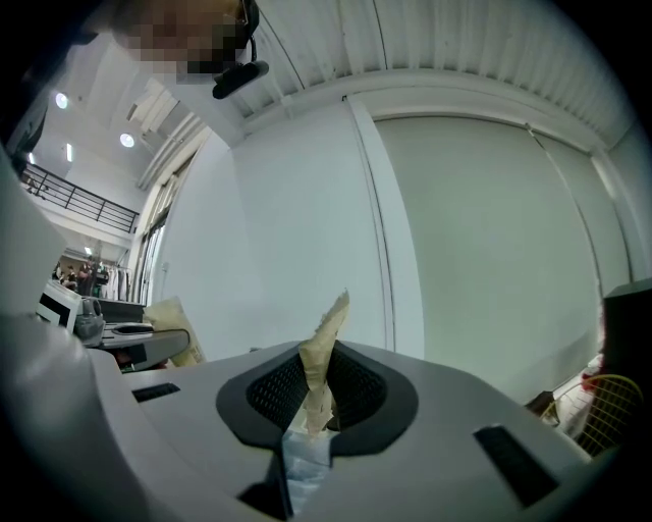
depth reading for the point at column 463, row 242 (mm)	575
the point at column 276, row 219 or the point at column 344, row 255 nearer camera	point at column 344, row 255
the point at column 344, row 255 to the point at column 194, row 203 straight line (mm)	1483
